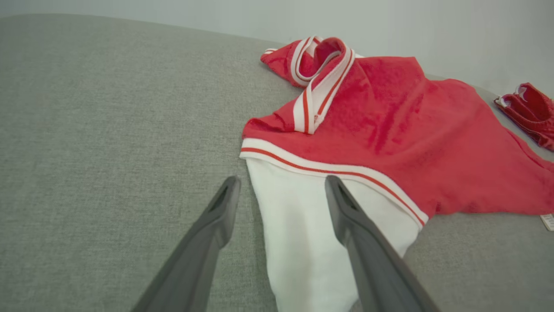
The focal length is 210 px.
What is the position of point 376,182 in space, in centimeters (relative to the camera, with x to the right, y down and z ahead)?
(7.4, 2.3, 15.4)

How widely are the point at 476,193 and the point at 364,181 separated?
133 mm

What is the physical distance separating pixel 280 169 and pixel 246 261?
6.3cm

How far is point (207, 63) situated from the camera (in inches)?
9.95

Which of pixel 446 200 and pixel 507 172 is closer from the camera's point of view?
pixel 446 200

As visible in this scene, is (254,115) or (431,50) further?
(431,50)

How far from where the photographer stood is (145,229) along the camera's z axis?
12.5 cm

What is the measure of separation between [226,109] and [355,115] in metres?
0.13

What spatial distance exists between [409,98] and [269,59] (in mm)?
164

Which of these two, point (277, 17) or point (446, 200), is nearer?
point (446, 200)

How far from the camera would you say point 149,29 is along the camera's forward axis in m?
0.30

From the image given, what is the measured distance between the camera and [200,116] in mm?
187

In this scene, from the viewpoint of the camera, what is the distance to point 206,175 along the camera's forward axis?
0.15 m

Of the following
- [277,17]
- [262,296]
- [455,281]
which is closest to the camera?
[262,296]

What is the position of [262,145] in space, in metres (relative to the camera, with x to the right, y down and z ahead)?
(-0.008, -0.004, 0.162)

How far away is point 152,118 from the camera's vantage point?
177 mm

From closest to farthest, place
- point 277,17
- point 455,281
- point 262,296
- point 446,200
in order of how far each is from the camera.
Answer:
point 262,296, point 455,281, point 446,200, point 277,17

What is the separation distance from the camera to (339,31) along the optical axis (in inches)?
24.37

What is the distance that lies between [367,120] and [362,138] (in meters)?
0.02

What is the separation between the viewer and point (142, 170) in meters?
0.15

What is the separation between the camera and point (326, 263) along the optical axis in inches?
4.70

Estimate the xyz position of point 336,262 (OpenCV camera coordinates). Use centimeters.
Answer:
(3.6, 6.4, 12.0)

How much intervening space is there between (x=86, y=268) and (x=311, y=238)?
12.2cm
